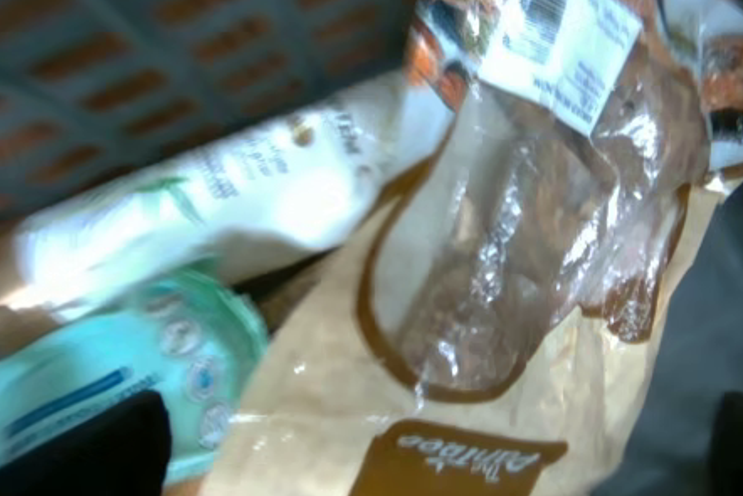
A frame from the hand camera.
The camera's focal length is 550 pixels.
I want to know the distance between the gripper fingertips and the barcode label at 562,26. Report lengths in cm. Leave out the unit.
11.9

How far in the gripper's pointing direction does the wipes pack at 128,369 lie beyond the fingertips in cm? Leave out the unit.
7.4

you're the gripper. is the bread bag at 530,211 less than 20 cm from your fingertips? Reply YES or NO.
YES

Should the end effector go left or right so it's aligned with the wipes pack at 128,369?
left

